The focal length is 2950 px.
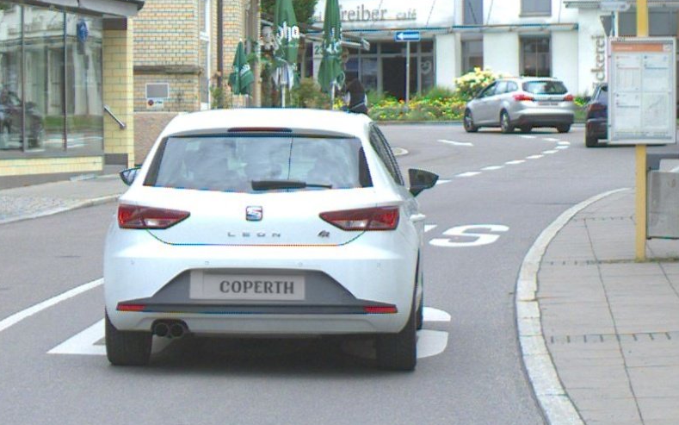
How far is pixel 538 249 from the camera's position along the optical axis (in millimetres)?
27554

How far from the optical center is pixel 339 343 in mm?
15464

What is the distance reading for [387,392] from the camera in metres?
15.6

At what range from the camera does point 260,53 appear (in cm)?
5978

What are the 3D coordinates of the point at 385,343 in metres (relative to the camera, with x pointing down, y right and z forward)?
(0.68, 0.24, 15.47)

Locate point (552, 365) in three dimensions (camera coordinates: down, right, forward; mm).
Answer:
(863, 1206, 16889)

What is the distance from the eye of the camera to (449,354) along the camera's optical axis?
57.9 ft

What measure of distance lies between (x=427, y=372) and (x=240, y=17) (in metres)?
42.9

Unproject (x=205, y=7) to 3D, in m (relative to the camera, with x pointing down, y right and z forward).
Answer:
(-3.81, -2.51, 55.26)

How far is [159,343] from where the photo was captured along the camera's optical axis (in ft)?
51.9

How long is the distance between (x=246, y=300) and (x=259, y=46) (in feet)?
146

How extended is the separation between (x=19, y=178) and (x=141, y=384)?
25.5 m

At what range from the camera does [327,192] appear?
609 inches

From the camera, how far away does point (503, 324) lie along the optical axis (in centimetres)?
1959

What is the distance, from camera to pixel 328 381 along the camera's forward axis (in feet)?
52.4
